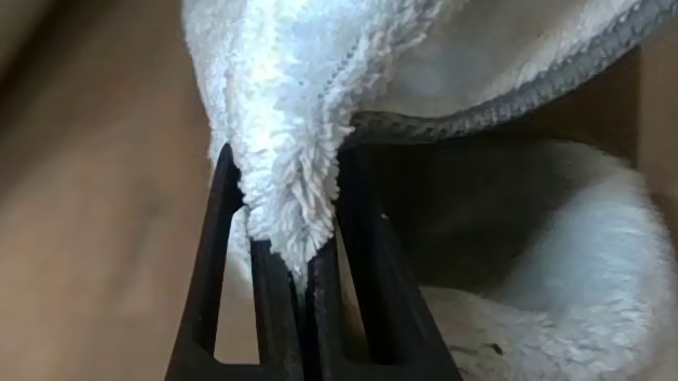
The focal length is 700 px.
**Please report the distance between the lens and the point at (571, 162).**
~19.2 cm.

**What depth does the camera see the point at (139, 2) at?**
~27.6 cm.

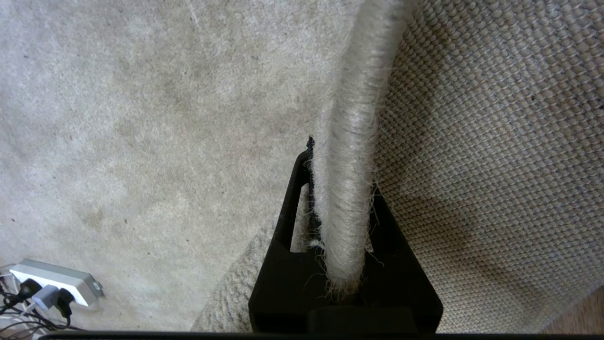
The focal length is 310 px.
**Please report the distance between the lens and the point at (230, 256).**
~37.8 cm.

**What depth does the camera see the point at (261, 136) at?**
~27.5 cm.

